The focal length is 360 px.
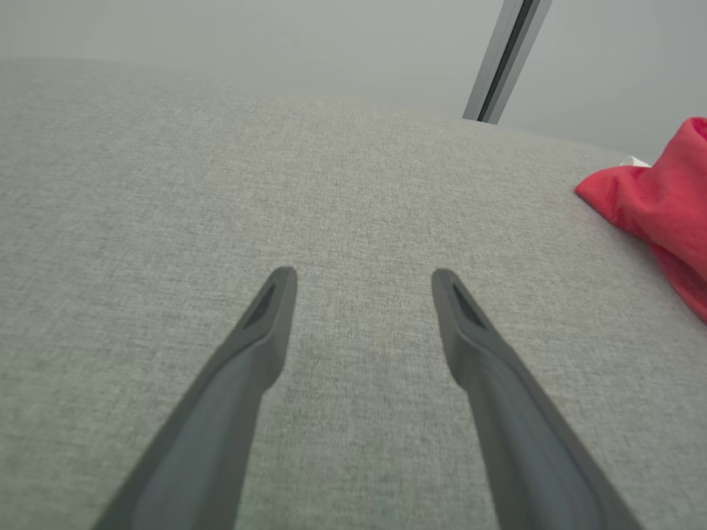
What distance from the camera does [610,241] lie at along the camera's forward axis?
8.24 inches

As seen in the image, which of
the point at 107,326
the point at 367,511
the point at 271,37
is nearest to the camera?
the point at 367,511

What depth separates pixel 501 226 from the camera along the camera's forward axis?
0.670 ft

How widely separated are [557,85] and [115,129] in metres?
0.66

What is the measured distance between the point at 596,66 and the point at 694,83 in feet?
0.61

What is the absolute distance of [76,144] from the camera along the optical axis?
0.21 m

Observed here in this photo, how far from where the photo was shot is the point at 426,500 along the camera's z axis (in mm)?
107

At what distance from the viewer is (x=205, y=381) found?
0.233ft

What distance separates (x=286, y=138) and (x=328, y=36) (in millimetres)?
405

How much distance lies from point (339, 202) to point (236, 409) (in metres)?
0.14

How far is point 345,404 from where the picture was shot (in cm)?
12.3

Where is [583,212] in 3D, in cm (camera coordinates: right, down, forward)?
(15.4, -3.5, 23.0)

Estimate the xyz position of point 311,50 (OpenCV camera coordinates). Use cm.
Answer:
(-6.6, -34.2, 56.6)

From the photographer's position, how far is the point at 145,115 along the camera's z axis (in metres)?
0.25

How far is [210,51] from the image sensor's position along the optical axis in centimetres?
57.2

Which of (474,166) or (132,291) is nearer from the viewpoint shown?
(132,291)

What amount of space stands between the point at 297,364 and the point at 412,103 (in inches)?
23.49

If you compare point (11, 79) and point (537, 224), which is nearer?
point (537, 224)

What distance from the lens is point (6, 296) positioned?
0.14 m

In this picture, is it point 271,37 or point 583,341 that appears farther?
point 271,37

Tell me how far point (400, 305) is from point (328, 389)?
4.7 centimetres

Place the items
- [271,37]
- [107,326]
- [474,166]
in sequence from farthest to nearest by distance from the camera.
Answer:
[271,37] > [474,166] > [107,326]

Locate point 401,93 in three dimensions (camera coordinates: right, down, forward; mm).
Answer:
(84, -296, 609)
